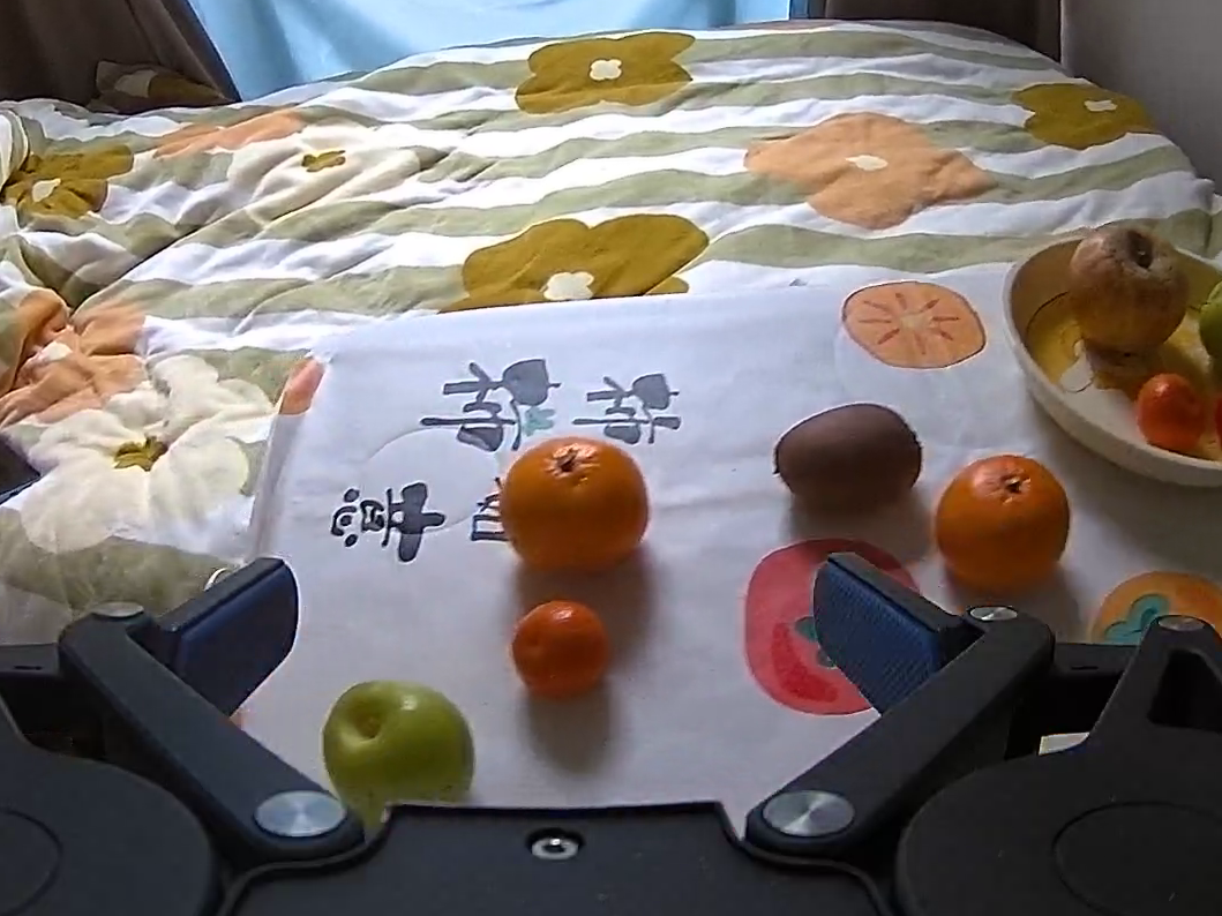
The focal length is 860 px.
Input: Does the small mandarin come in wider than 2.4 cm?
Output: yep
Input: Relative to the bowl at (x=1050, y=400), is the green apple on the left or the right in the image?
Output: left
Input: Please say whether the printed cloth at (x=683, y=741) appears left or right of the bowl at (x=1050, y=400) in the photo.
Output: left
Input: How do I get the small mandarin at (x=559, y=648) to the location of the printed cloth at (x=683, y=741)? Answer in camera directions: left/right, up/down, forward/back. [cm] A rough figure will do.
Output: 5 cm right; 3 cm down; 1 cm back
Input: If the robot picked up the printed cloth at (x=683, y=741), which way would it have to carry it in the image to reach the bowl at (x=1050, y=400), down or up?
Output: up
